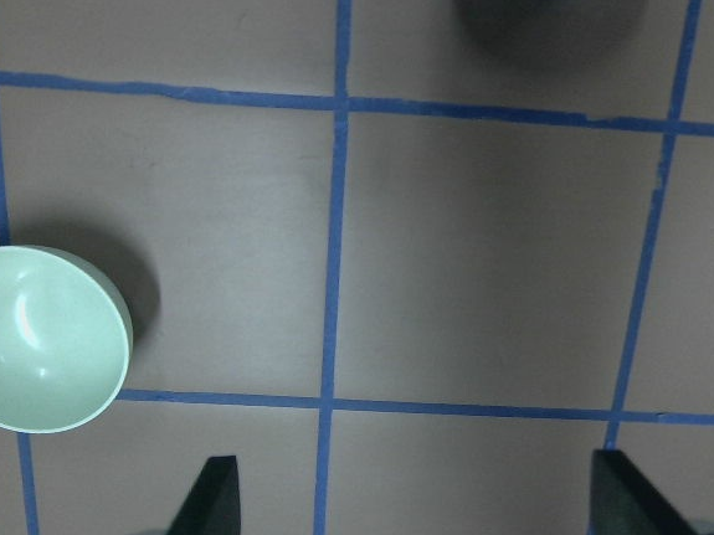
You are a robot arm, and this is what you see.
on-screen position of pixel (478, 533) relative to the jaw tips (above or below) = below
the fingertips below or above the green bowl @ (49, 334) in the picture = below
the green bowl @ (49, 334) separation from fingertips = 0.367 m
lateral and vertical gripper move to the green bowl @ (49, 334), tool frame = left by 0.251 m, then down by 0.029 m
